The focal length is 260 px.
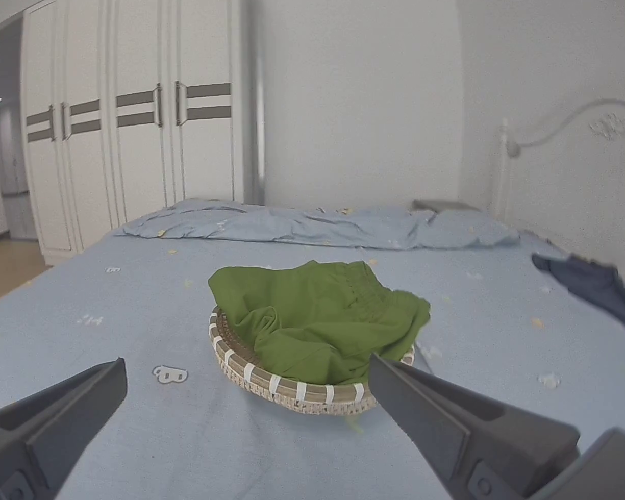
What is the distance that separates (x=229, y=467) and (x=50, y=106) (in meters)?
2.064

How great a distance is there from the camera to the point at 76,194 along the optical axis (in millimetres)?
1221

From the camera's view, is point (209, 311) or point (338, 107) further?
point (338, 107)

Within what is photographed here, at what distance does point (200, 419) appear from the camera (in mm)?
265

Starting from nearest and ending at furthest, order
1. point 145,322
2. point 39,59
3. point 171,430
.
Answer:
1. point 171,430
2. point 145,322
3. point 39,59

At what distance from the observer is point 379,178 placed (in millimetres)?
1937

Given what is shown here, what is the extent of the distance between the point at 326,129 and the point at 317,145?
127 millimetres

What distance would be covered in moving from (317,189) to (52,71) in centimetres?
202.3

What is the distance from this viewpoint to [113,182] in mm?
1237

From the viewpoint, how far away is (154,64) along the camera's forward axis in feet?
3.443

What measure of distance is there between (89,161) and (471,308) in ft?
6.256

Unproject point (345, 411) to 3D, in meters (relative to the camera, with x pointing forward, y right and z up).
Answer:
(0.261, 0.041, -0.170)

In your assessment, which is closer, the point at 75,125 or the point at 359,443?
the point at 359,443

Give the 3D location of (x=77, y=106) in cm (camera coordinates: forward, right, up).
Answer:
(103.5, -136.7, 87.0)

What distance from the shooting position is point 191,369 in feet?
1.103

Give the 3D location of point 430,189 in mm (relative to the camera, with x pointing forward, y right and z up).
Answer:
(2011, 929, 451)

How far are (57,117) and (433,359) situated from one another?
6.935 feet

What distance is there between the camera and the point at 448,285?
0.675 m

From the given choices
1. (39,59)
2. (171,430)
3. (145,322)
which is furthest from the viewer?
(39,59)

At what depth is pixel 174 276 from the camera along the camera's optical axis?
600mm

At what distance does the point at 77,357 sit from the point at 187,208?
35.03 inches

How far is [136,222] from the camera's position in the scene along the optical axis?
3.059ft

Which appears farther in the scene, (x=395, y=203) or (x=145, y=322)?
(x=395, y=203)
